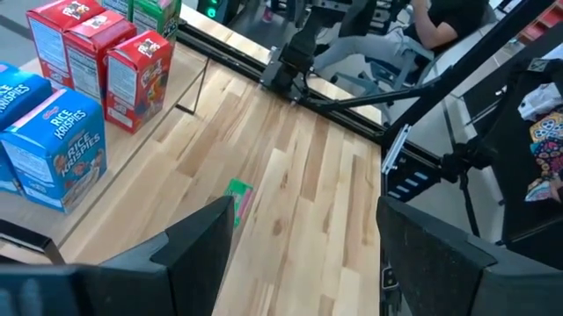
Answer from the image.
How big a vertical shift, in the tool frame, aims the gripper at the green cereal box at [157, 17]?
Up 0.110 m.
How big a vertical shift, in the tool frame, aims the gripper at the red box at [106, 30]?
Up 0.086 m.
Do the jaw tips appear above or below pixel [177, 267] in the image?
Above.
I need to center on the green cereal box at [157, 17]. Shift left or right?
Left.
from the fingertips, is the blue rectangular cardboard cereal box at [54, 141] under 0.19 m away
No.
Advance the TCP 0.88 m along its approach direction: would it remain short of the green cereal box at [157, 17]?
No.
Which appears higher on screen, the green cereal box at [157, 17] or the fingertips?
The green cereal box at [157, 17].
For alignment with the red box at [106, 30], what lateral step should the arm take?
Left 0.218 m.
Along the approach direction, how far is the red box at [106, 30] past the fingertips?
0.265 m.
